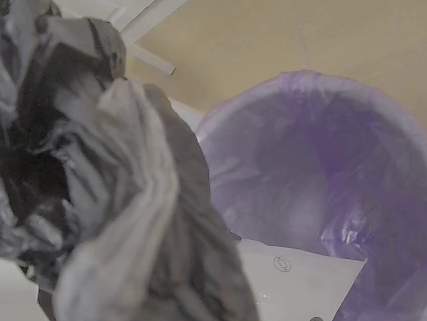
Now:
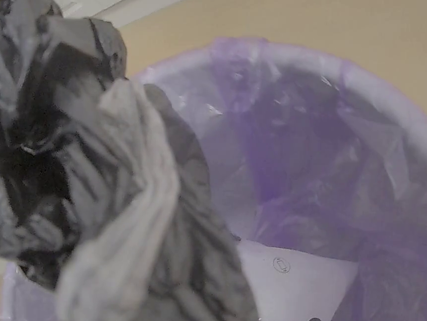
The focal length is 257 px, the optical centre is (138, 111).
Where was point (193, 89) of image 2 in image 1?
[268, 114]
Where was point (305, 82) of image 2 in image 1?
[347, 112]
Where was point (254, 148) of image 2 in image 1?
[319, 145]
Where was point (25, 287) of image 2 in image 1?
hidden
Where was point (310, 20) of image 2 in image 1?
out of view
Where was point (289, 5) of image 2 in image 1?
out of view
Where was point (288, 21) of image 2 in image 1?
out of view
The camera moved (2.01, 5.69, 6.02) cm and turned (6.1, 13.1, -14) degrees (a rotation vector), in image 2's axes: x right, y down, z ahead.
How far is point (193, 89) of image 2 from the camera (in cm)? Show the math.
In image 1: (268, 114)
Lens distortion: too large to triangulate
Depth by eye ~ 15.0 cm
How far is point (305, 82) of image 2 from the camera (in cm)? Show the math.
In image 1: (347, 112)
Lens distortion: too large to triangulate
Depth by eye ~ 10.0 cm
